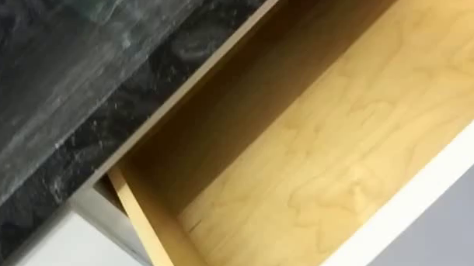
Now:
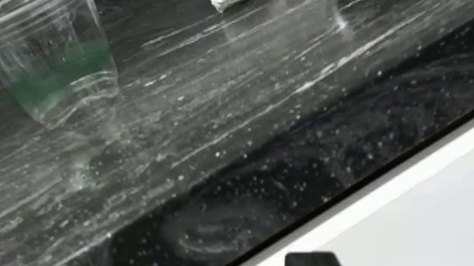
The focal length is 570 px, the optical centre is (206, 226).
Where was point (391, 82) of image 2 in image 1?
out of view
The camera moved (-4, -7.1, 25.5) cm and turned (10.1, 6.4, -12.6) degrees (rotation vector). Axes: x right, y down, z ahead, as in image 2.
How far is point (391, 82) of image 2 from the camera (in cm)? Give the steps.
Match in image 1: out of view, so can't triangulate
Depth ~ 23.5 cm
